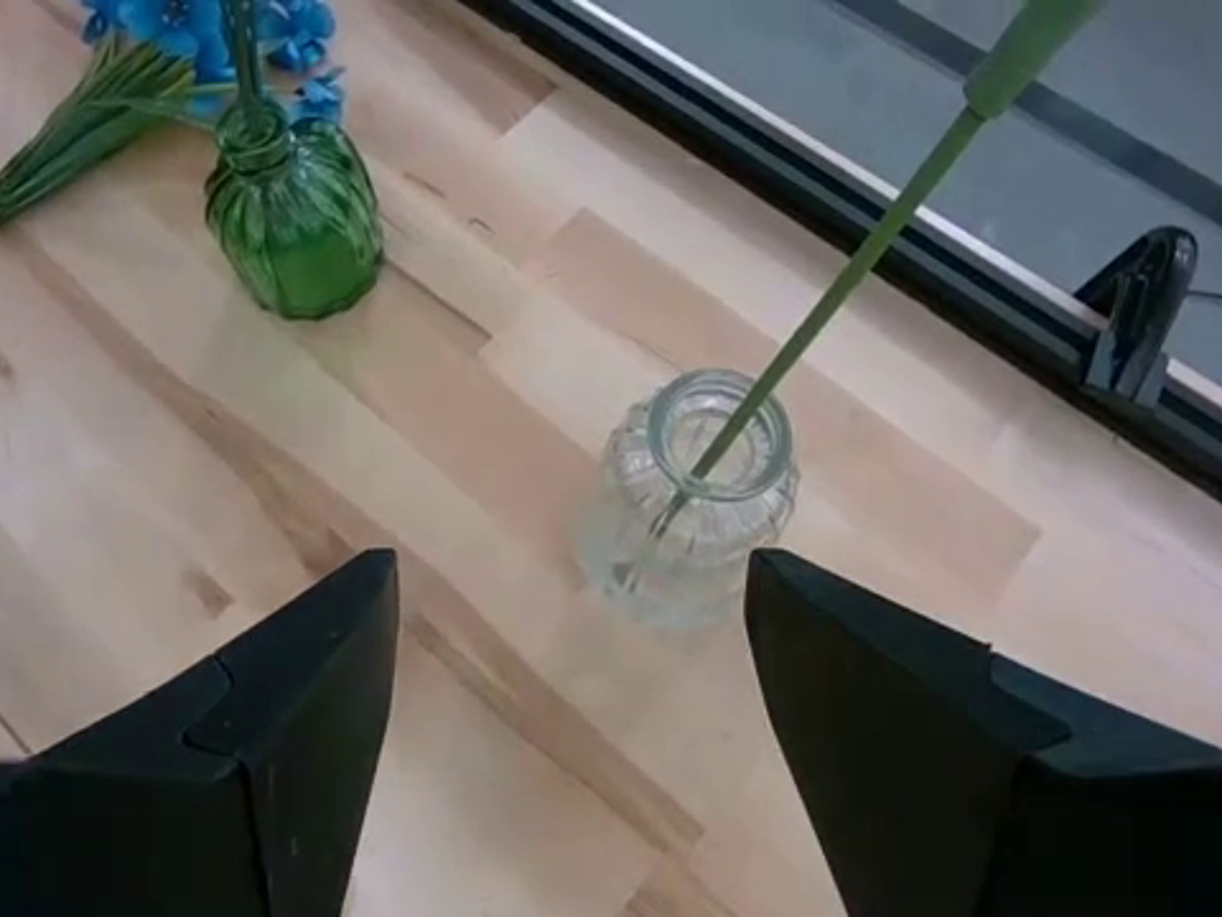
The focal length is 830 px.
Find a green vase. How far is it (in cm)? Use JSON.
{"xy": [291, 187], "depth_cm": 30.3}
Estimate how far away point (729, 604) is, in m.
0.299
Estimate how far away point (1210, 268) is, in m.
1.305
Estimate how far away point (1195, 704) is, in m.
0.277
